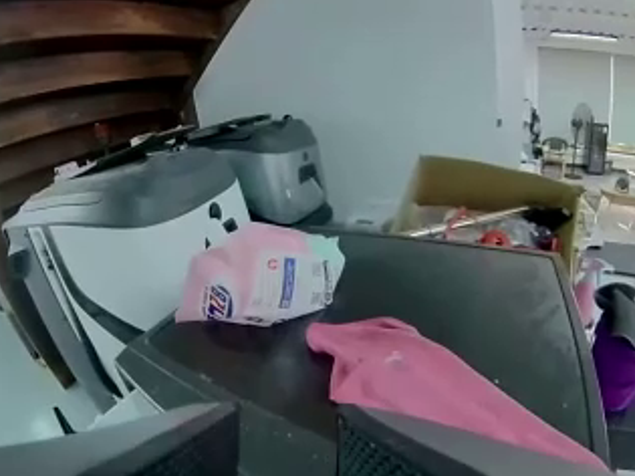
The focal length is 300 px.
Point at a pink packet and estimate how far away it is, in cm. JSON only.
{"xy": [261, 281], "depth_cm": 37.2}
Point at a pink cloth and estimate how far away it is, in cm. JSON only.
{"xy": [432, 380], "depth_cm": 28.0}
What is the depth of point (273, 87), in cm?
149.7
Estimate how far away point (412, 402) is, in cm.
26.5
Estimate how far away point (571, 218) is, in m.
0.72
